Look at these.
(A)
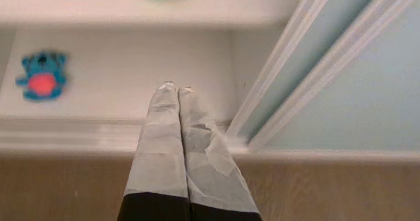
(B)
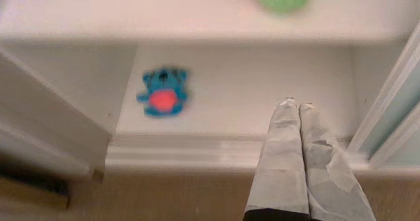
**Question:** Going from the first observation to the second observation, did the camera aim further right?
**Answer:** No

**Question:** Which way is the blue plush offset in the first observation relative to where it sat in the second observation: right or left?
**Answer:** Left

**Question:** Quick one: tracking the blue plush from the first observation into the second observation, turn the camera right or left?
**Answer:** Right

